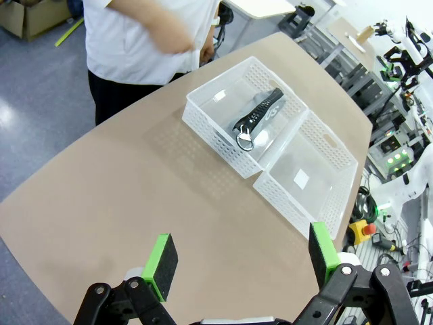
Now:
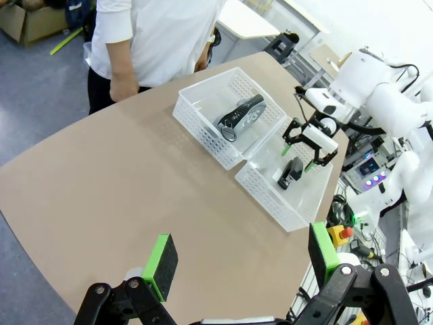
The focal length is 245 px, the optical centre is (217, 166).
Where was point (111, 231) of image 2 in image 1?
[122, 260]
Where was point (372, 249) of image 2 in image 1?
[393, 241]
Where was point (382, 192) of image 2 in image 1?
[406, 184]
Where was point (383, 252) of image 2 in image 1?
[404, 243]
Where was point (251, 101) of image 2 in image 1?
[269, 98]
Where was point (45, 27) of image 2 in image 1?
[48, 19]
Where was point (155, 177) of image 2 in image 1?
[166, 196]
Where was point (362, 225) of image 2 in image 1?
[385, 217]
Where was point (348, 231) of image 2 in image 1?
[370, 228]
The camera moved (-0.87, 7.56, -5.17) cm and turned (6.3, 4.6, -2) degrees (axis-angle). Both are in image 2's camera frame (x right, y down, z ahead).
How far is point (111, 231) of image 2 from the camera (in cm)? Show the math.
Match in image 1: (122, 260)
Lens distortion: too large to triangulate
Estimated depth ≈ 37.8 cm
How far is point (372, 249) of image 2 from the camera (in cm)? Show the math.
Match in image 1: (393, 241)
Lens distortion: too large to triangulate
Estimated depth ≈ 92.7 cm
